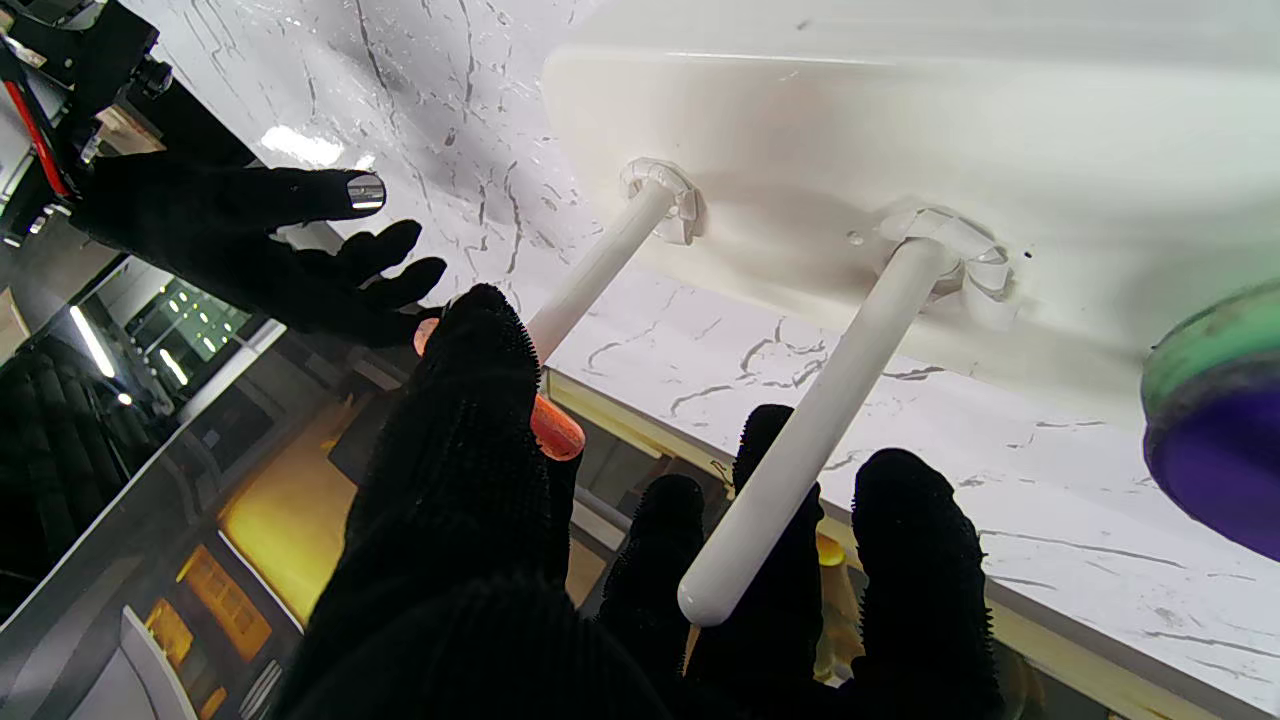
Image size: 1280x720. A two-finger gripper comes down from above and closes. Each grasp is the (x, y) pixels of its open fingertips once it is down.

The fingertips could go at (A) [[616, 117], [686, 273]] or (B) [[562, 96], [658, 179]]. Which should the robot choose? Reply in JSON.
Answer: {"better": "A", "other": "misses"}

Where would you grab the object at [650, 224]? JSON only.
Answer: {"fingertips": [[640, 252], [701, 169]]}

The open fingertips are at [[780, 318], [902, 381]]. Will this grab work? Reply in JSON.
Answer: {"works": false, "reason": "misses"}

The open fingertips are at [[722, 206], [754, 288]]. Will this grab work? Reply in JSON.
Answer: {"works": false, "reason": "misses"}

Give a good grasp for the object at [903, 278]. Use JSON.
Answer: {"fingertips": [[888, 198], [953, 344]]}

